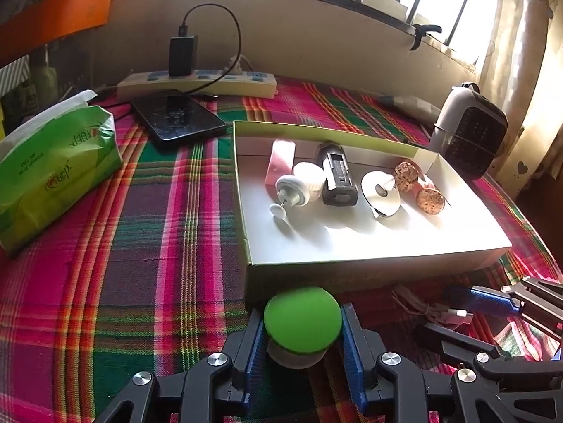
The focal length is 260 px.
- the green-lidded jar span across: 0.031 m
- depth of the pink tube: 0.185 m
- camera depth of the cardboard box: 0.132 m
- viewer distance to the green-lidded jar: 0.098 m
